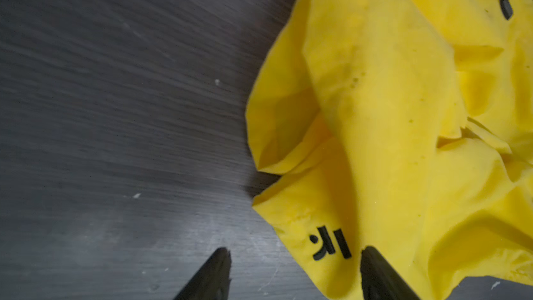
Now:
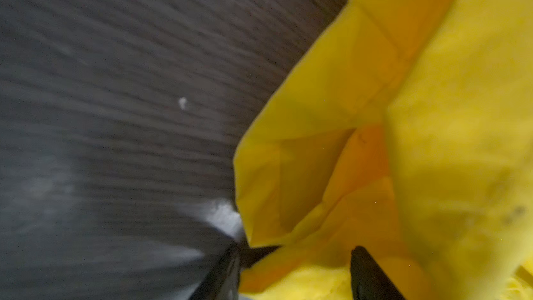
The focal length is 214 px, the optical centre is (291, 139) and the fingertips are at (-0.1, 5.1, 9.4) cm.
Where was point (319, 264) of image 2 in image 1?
[305, 185]
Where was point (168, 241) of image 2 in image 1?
[209, 167]
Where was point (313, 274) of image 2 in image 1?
[301, 192]
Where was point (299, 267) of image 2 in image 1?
[290, 185]
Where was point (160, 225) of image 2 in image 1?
[205, 155]
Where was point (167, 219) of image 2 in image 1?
[209, 152]
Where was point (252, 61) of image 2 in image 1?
[252, 59]
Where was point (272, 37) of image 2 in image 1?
[262, 46]
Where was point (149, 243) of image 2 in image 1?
[199, 166]
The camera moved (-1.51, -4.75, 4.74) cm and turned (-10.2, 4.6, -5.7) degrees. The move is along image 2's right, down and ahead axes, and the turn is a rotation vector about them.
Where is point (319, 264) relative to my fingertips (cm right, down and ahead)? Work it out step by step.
Match in image 1: (305, 185)
Lens distortion: small
Corrected for the turn = (305, 185) rotated by (10.2, -4.6, 5.7) degrees = (285, 147)
Parallax in y = 147 − 264 = -117 px
Pixels from centre = 147 − 139 = 8 px
Depth = (focal length × move down − pixels from centre × move ahead) / parallax = (214 × (-4.75) − 8 × 4.74) / (-117) = (-1016.5 − 37.92) / (-117) = -1054.42 / (-117) = 9.0 cm
Right of the camera ≈ 1.2 cm
Down from the camera ≈ 4.9 cm
From the fingertips = (right, down, depth) − fingertips = (1.2, 4.9, 9.0) − (-0.1, 5.1, 9.4) = (1.3, -0.2, -0.4) cm
Would closing now pinch that exact spot? yes
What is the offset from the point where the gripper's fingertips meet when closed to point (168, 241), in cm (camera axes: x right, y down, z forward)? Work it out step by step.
Match in image 1: (209, 167)
Lens distortion: small
Corrected for the turn = (209, 167) rotated by (10.2, -4.6, 5.7) degrees = (188, 120)
Parallax in y = 120 − 241 = -121 px
Pixels from centre = 120 − 139 = -19 px
Depth = (focal length × move down − pixels from centre × move ahead) / parallax = (214 × (-4.75) − (-19) × 4.74) / (-121) = (-1016.5 − (-90.06)) / (-121) = -926.44 / (-121) = 7.7 cm
Right of the camera ≈ -4.5 cm
Down from the camera ≈ 3.4 cm
From the fingertips = (right, down, depth) − fingertips = (-4.5, 3.4, 7.7) − (-0.1, 5.1, 9.4) = (-4.4, -1.7, -1.7) cm
Would closing now pinch that exact spot? no
